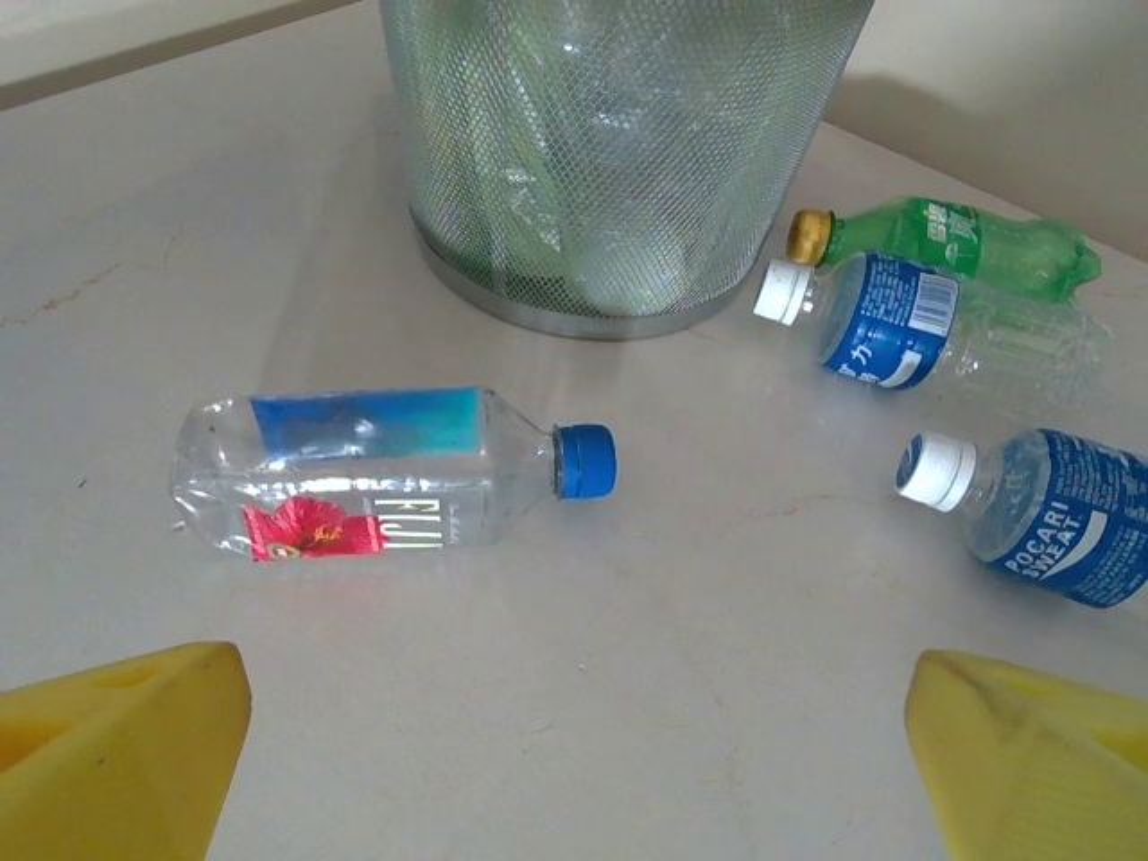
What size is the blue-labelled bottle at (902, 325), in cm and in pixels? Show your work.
Physical size ~ 15.7 cm
Edge pixels: (762, 287), (1094, 378)
Apparent size = sqrt((1094 - 762)**2 + (378 - 287)**2) = 344 px
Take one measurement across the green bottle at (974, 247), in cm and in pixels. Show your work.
Physical size ~ 16.3 cm
Edge pixels: (793, 220), (1099, 266)
Apparent size = sqrt((1099 - 793)**2 + (266 - 220)**2) = 309 px
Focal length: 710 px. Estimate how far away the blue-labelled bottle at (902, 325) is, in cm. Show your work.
Depth = focal length * physical size / apparent size = 710 * 15.7 / 344 = 32.4 cm
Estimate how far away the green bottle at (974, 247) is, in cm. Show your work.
Depth = focal length * physical size / apparent size = 710 * 16.3 / 309 = 37.5 cm
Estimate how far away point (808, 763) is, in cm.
25.2
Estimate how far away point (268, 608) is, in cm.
26.9
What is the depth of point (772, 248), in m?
0.45
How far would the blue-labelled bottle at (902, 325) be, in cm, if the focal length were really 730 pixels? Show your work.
Depth = focal length * physical size / apparent size = 730 * 15.7 / 344 = 33.3 cm
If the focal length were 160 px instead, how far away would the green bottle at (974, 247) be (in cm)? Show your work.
Depth = focal length * physical size / apparent size = 160 * 16.3 / 309 = 8.4 cm
